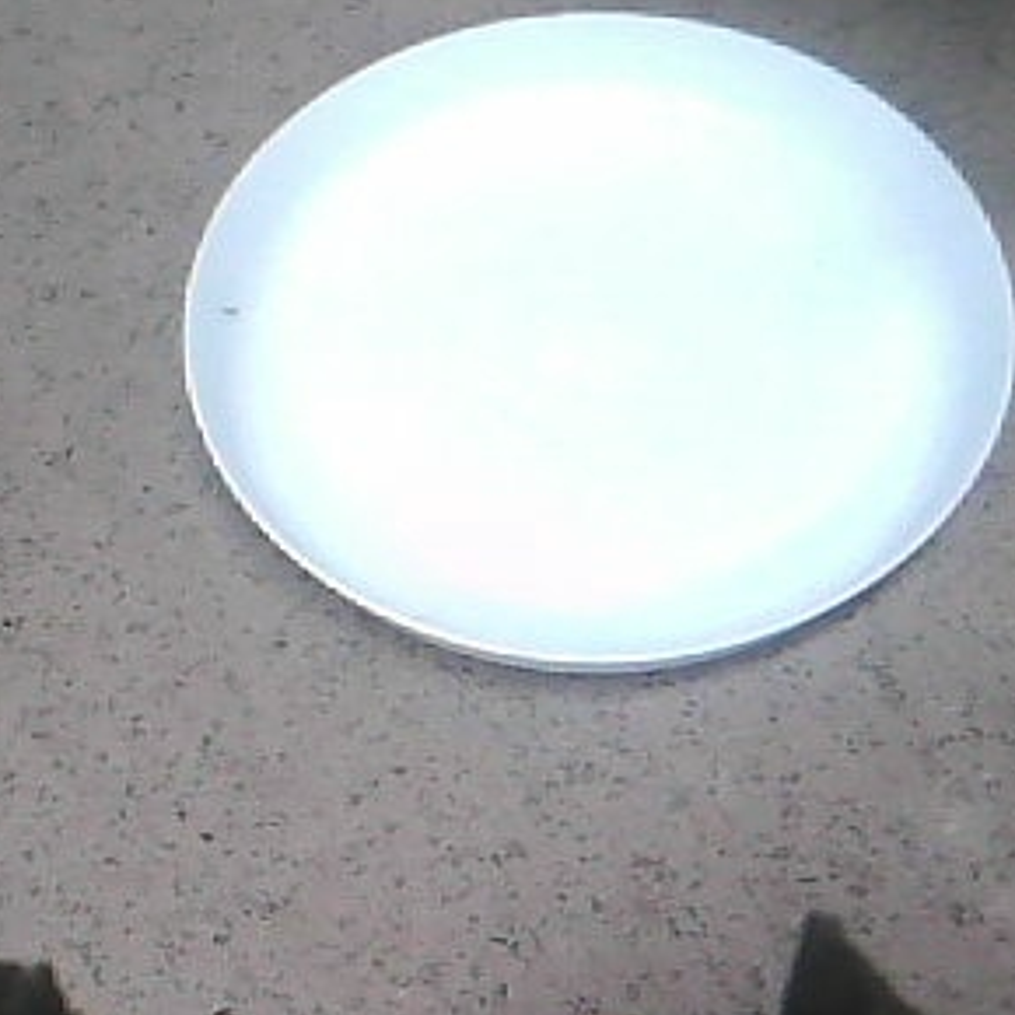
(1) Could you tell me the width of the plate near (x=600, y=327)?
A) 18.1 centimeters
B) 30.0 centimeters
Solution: A
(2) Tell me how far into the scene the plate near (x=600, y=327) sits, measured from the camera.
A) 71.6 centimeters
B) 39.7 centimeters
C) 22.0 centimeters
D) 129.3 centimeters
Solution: B
